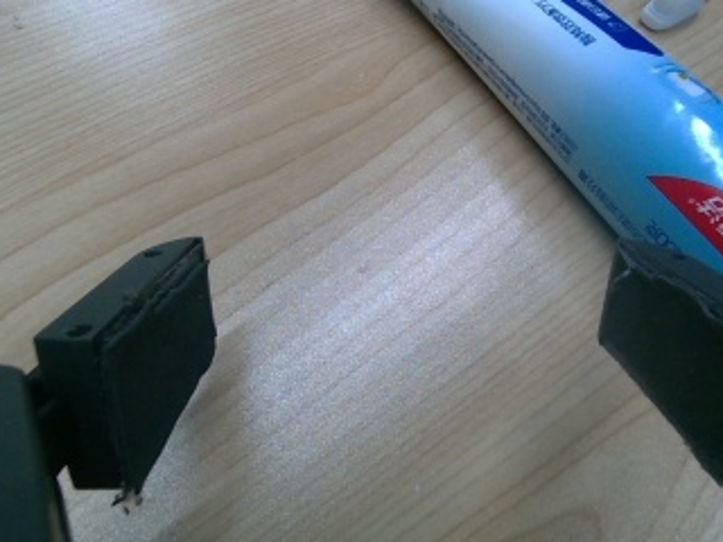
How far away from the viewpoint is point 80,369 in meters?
0.065

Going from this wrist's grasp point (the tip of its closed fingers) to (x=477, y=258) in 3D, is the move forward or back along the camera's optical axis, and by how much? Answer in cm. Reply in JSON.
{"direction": "forward", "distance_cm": 1.9}

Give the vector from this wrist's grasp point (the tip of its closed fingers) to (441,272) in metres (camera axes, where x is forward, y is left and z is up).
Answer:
(0.017, -0.008, 0.002)

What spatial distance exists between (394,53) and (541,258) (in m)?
0.085

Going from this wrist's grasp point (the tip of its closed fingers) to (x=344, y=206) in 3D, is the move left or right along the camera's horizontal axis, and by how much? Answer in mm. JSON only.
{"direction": "left", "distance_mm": 18}

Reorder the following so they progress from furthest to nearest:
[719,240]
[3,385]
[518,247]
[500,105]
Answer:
[500,105], [518,247], [719,240], [3,385]

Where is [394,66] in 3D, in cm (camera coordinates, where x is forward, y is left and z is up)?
(16.1, -1.1, 6.7)

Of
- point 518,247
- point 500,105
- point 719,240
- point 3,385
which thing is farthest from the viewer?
point 500,105

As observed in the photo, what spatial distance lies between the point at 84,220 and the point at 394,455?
0.098 m

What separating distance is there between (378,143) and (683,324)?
0.318 feet

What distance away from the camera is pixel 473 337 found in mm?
121

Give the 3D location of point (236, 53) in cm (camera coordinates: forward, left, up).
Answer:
(16.0, 4.0, 7.1)

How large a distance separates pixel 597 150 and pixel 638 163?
1.1cm

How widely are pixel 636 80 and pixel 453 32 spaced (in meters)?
0.060

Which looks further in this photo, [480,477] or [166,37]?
[166,37]

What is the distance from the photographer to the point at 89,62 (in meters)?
0.154

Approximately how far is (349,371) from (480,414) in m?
0.032

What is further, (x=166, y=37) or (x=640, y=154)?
(x=166, y=37)

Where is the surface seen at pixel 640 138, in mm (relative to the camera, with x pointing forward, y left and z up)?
(114, -66, 31)

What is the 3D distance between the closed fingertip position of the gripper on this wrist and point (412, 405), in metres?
0.029

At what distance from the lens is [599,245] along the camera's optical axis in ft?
0.441

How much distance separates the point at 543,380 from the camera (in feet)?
0.383

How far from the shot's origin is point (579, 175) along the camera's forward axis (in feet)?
0.425

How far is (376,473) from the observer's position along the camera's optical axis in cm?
10.6

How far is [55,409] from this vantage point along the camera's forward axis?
6.7 cm

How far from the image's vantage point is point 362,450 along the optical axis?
108 mm

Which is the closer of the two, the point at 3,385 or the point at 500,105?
the point at 3,385
